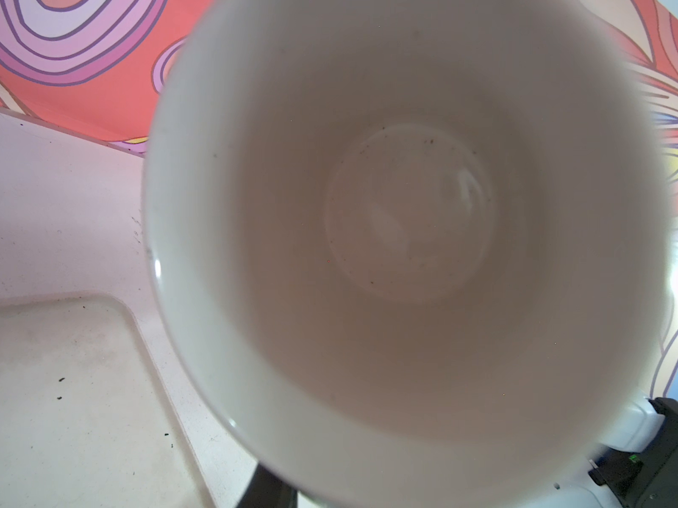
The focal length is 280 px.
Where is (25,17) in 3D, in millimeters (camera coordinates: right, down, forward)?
(-380, -267, 312)

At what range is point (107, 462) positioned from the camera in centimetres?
24.0

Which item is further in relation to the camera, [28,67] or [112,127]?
[112,127]

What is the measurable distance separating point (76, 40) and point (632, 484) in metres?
0.807

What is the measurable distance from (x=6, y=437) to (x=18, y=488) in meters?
0.035

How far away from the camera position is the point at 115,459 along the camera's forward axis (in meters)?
0.246

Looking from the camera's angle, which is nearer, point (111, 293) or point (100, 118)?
point (111, 293)

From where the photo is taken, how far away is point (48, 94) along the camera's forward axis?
38.2cm

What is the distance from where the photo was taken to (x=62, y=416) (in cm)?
23.0

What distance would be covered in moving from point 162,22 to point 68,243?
0.341 meters

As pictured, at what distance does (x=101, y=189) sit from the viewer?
0.402 m

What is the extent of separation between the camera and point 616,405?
6.6 centimetres

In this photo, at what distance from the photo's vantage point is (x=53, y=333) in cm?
25.4

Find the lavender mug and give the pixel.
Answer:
(392, 219)

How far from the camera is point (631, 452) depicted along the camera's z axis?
0.963 ft

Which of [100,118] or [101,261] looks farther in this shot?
[100,118]

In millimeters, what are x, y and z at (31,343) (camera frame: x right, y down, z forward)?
(-277, 76, 236)

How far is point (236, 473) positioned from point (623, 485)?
1.339 ft
